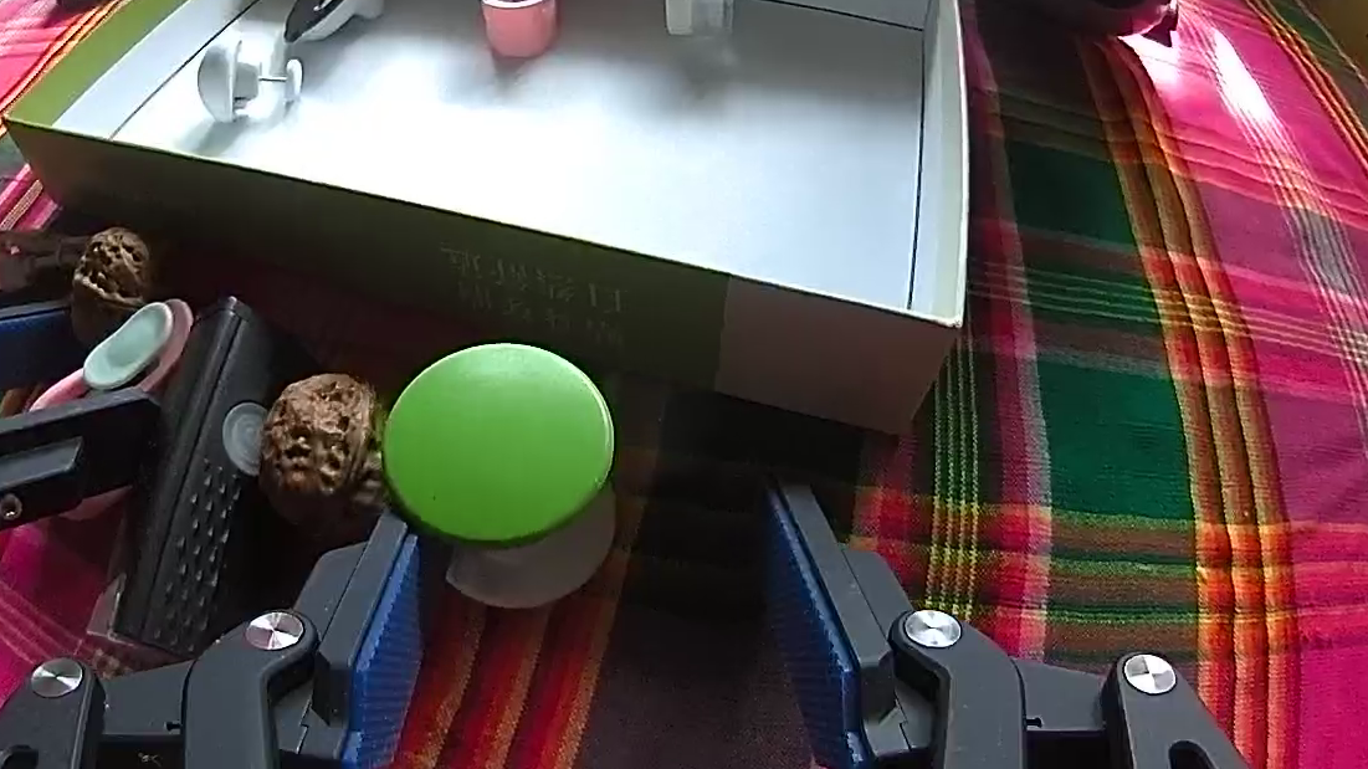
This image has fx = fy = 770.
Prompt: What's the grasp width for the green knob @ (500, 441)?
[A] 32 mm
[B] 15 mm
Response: A

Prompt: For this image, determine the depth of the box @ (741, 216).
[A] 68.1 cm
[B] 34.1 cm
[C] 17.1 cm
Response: C

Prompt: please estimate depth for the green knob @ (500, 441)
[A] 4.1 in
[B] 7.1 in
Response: A

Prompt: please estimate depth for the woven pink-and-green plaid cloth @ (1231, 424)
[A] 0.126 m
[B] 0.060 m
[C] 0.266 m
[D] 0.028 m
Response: A

